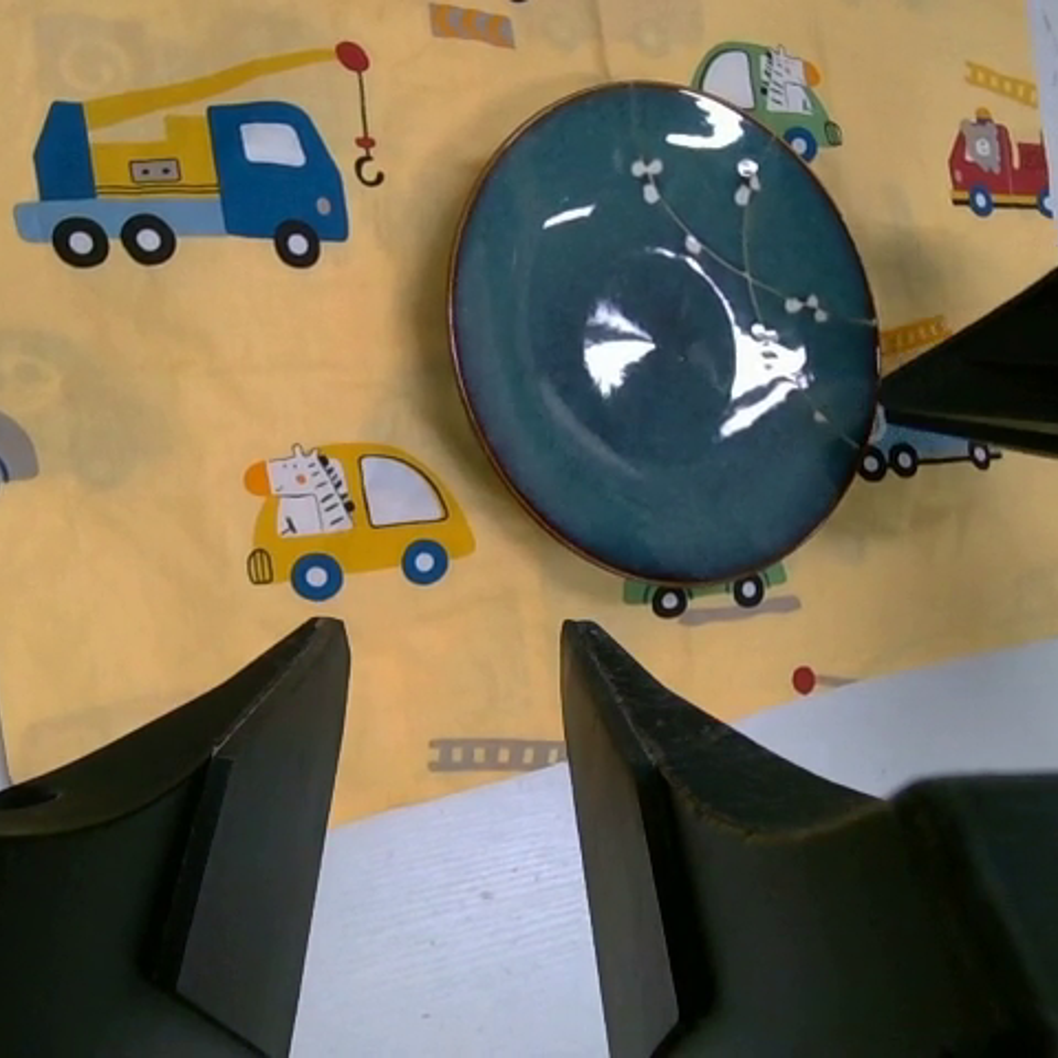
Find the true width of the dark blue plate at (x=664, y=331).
In reality, the dark blue plate at (x=664, y=331) is 0.212 m wide.
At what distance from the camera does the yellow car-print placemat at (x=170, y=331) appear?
In this image, the depth of the yellow car-print placemat at (x=170, y=331) is roughly 0.313 m.
